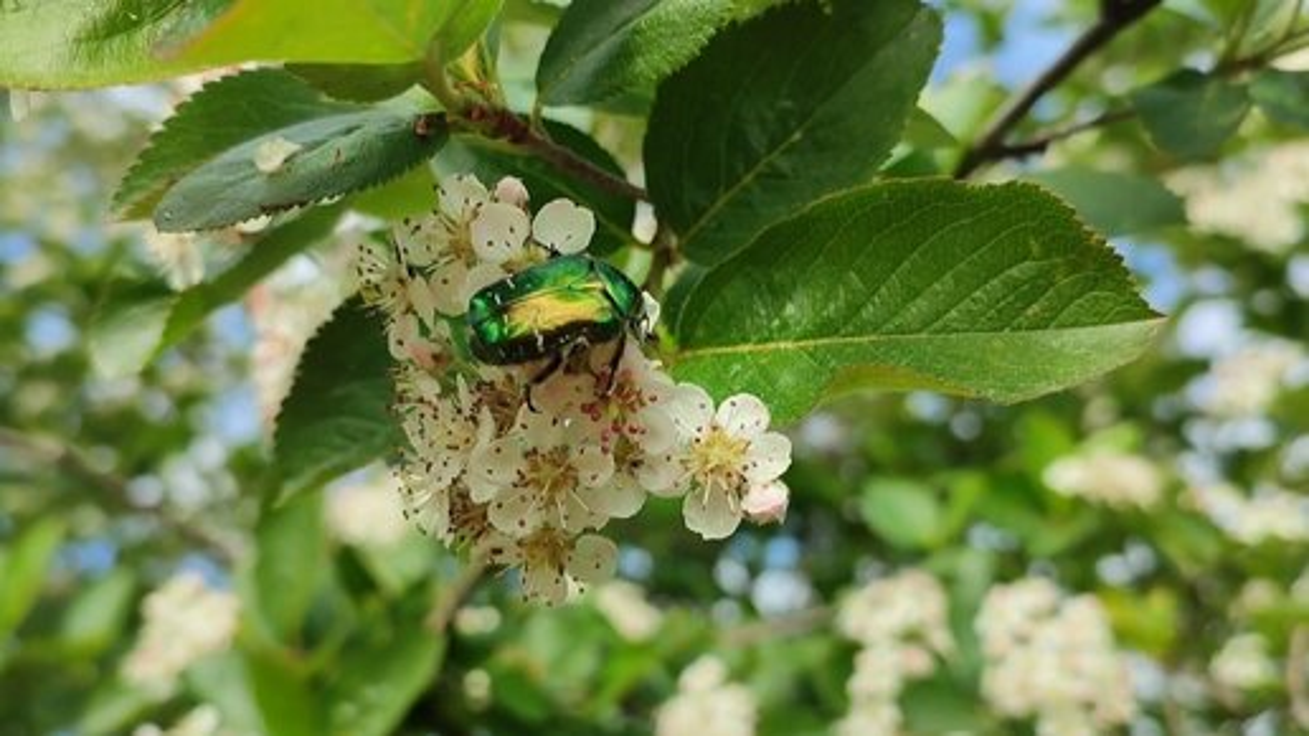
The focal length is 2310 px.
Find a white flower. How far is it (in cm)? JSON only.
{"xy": [726, 458], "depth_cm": 23.3}
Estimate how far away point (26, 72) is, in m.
0.22
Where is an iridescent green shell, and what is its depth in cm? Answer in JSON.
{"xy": [551, 310], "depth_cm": 21.6}
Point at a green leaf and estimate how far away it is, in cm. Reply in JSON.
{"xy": [917, 298], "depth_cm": 22.7}
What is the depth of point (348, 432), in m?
0.27
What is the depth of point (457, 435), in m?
0.23
